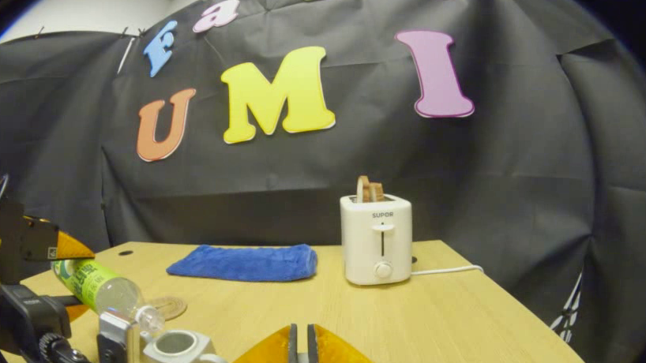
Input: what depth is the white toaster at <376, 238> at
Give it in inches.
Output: 16.2 in
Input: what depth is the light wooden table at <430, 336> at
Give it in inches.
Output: 9.9 in
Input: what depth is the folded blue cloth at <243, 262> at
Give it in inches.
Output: 22.0 in
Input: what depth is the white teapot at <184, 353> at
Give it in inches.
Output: 6.8 in
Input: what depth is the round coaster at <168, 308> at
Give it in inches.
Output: 14.1 in
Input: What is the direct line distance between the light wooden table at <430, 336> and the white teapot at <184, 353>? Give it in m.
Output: 0.275 m
